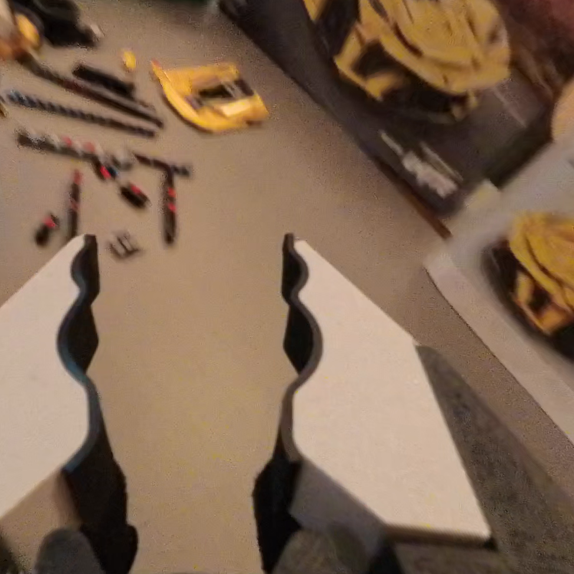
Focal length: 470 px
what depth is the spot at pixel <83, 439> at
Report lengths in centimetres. 6.8 cm
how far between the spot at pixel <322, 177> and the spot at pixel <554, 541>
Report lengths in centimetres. 42.4 cm
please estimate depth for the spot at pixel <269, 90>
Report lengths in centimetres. 53.1 cm
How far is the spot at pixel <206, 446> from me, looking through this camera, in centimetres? 24.7 cm
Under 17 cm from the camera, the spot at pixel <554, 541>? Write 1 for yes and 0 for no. 1
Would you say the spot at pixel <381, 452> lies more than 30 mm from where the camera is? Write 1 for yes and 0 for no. 1
